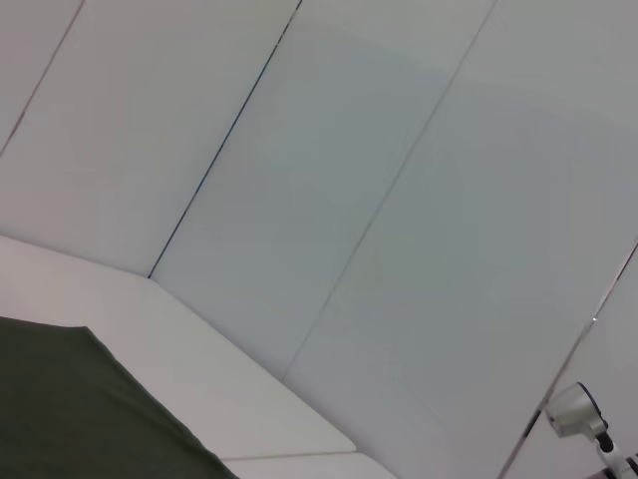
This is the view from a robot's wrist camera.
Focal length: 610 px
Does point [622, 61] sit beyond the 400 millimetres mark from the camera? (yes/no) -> Yes
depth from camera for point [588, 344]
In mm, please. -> 846
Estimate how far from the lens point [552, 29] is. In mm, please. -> 967
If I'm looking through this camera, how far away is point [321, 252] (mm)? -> 1075
